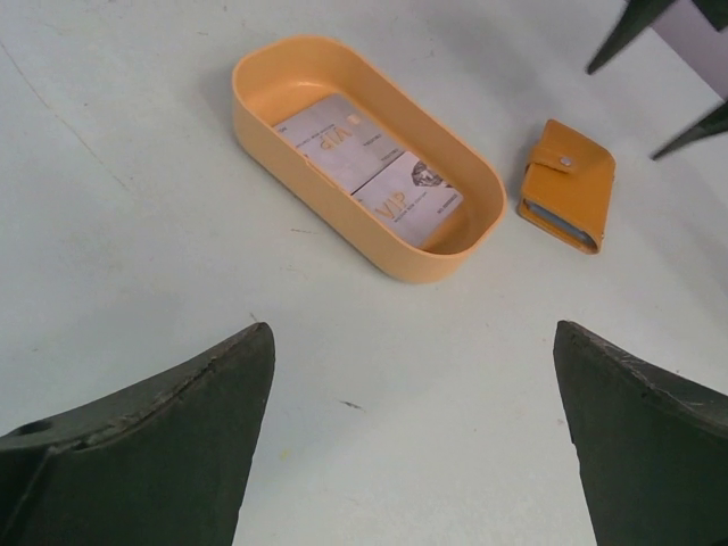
> Robot, how far are your fingertips from the orange-tan bifold card holder at pixel (568,179)?
approximately 28.3 cm
